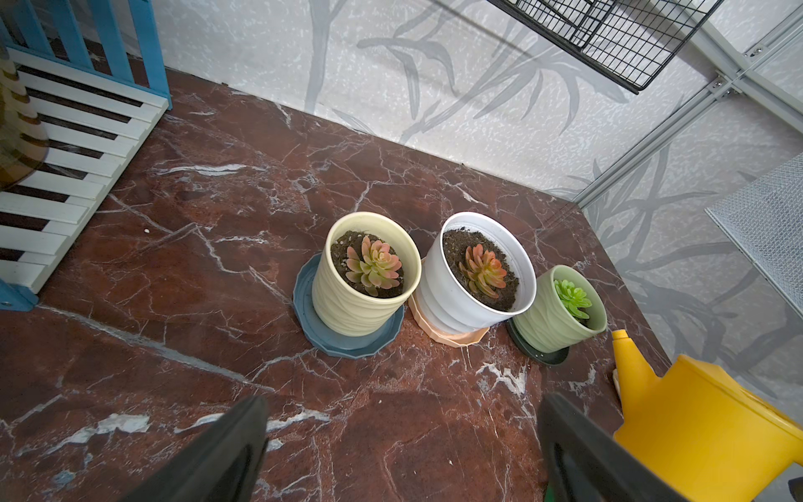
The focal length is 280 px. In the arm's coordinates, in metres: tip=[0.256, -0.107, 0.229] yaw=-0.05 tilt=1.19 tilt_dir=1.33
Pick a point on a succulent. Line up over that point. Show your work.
Succulent: at (483, 270)
Where the gripper would land: (296, 461)
Gap right in the picture ≈ 0.168 m
Gap up in the picture ≈ 0.176 m
Picture right, in the arm's axes = (cos(yaw), sin(yaw)) = (cos(-0.05), sin(-0.05)) = (0.999, -0.050)
Picture up, in the arm's axes = (-sin(yaw), cos(yaw)) = (0.050, 0.999)
Move = gap right × picture right + gap up × picture up = 0.168 × (0.999, -0.050) + 0.176 × (0.050, 0.999) = (0.177, 0.167) m
Goal = tip + move = (0.256, -0.107) + (0.177, 0.167) = (0.433, 0.060) m
Length of the move = √(0.177² + 0.167²) = 0.243 m
Lined up already (within 0.02 m)? 0.243 ≥ 0.02, so no
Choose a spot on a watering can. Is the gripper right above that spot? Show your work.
Watering can: at (712, 440)
Where the gripper would land: (296, 461)
Gap right in the picture ≈ 0.334 m
Gap up in the picture ≈ 0.011 m
Picture right, in the arm's axes = (cos(yaw), sin(yaw)) = (cos(-0.05), sin(-0.05)) = (0.999, -0.050)
Picture up, in the arm's axes = (-sin(yaw), cos(yaw)) = (0.050, 0.999)
Move = gap right × picture right + gap up × picture up = 0.334 × (0.999, -0.050) + 0.011 × (0.050, 0.999) = (0.334, -0.006) m
Goal = tip + move = (0.256, -0.107) + (0.334, -0.006) = (0.590, -0.113) m
Length of the move = √(0.334² + (-0.006)²) = 0.334 m
Lined up (within 0.02 m)? 0.334 ≥ 0.02, so no
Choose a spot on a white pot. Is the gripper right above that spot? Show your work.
White pot: at (453, 311)
Where the gripper would land: (296, 461)
Gap right in the picture ≈ 0.131 m
Gap up in the picture ≈ 0.127 m
Picture right, in the arm's axes = (cos(yaw), sin(yaw)) = (cos(-0.05), sin(-0.05)) = (0.999, -0.050)
Picture up, in the arm's axes = (-sin(yaw), cos(yaw)) = (0.050, 0.999)
Move = gap right × picture right + gap up × picture up = 0.131 × (0.999, -0.050) + 0.127 × (0.050, 0.999) = (0.137, 0.120) m
Goal = tip + move = (0.256, -0.107) + (0.137, 0.120) = (0.393, 0.013) m
Length of the move = √(0.137² + 0.120²) = 0.182 m
Lined up (within 0.02 m)? 0.182 ≥ 0.02, so no
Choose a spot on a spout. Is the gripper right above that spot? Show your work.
Spout: at (637, 375)
Where the gripper would land: (296, 461)
Gap right in the picture ≈ 0.346 m
Gap up in the picture ≈ 0.074 m
Picture right, in the arm's axes = (cos(yaw), sin(yaw)) = (cos(-0.05), sin(-0.05)) = (0.999, -0.050)
Picture up, in the arm's axes = (-sin(yaw), cos(yaw)) = (0.050, 0.999)
Move = gap right × picture right + gap up × picture up = 0.346 × (0.999, -0.050) + 0.074 × (0.050, 0.999) = (0.349, 0.057) m
Goal = tip + move = (0.256, -0.107) + (0.349, 0.057) = (0.605, -0.050) m
Length of the move = √(0.349² + 0.057²) = 0.354 m
Lined up (within 0.02 m)? 0.354 ≥ 0.02, so no
